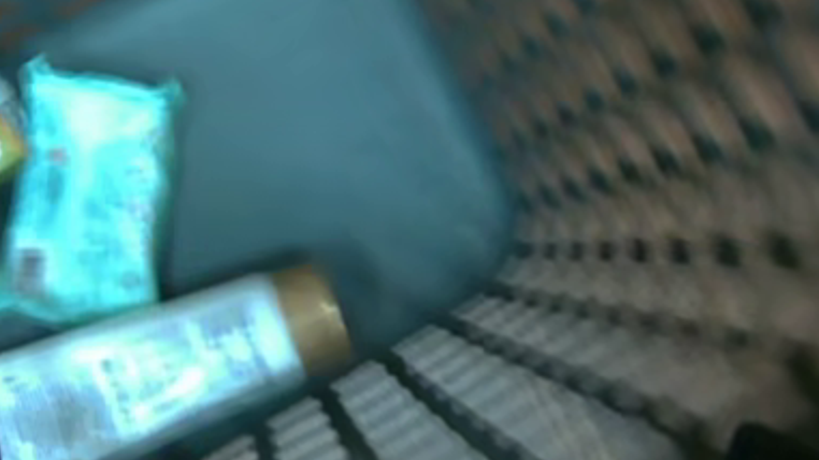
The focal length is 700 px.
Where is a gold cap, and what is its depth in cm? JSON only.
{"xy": [310, 308], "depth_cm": 32.9}
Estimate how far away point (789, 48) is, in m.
0.20
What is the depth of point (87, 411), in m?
0.33
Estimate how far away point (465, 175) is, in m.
0.39
